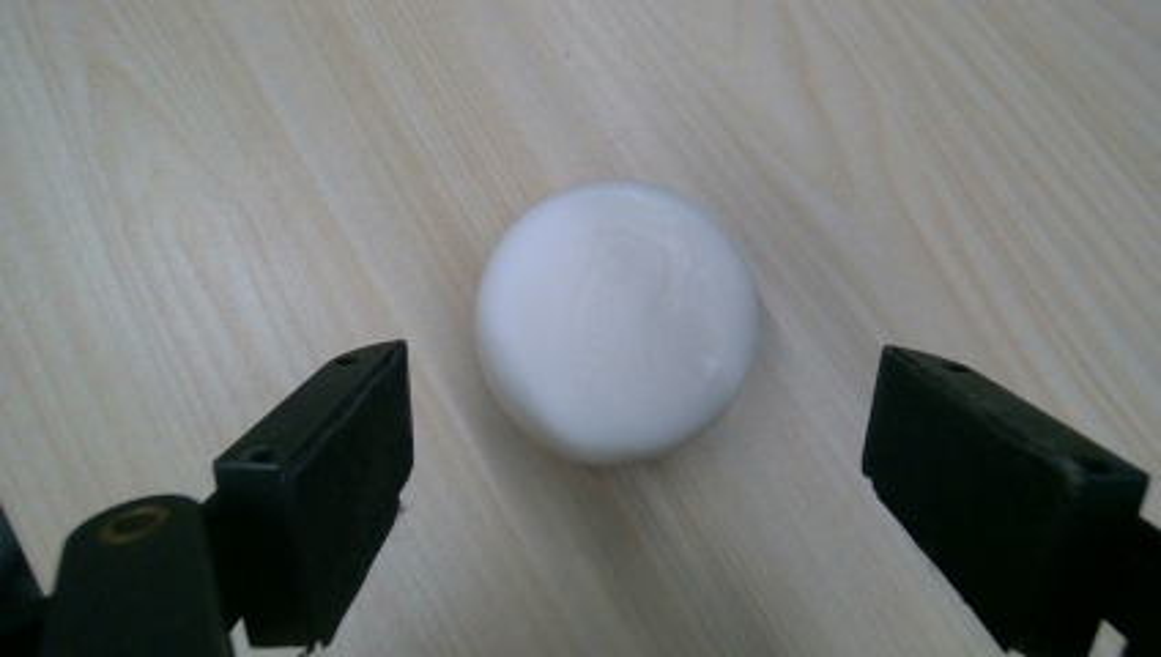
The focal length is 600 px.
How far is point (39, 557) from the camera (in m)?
0.147
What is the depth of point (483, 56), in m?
0.174
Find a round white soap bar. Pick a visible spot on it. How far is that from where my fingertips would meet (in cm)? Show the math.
Where the fingertips would meet: pixel (626, 373), depth ~ 11.2 cm
Round white soap bar: pixel (617, 299), depth ~ 12.9 cm
Forward = object depth - fingertip depth = 12.9 - 11.2 = 1.7 cm
Right of the fingertips ~ 0.0 cm
Down from the fingertips ~ -1.5 cm
Total distance = sqrt(forward**2 + right**2 + down**2) = sqrt(1.7**2 + 0.0**2 + (-1.5)**2) = 2.3 cm
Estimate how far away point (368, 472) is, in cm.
8.0
